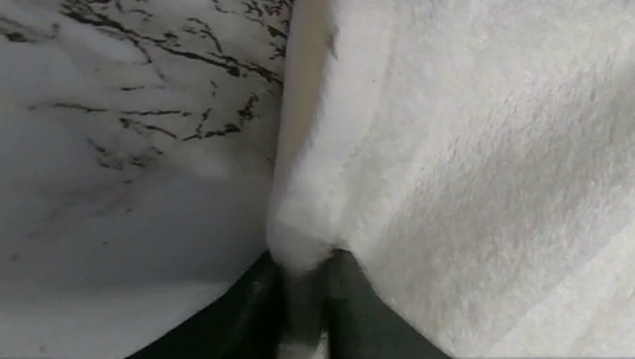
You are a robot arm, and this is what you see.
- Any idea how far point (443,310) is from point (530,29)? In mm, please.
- ~81 millimeters
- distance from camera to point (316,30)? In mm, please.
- The depth is 124 millimeters.
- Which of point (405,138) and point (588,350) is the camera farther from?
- Farther: point (588,350)
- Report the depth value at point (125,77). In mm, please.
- Around 119 millimeters.
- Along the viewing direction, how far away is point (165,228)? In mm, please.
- I'd say 137 millimeters.
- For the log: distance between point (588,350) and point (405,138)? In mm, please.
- 122 millimeters or so.
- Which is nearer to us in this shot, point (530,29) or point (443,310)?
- Point (530,29) is the nearer one.
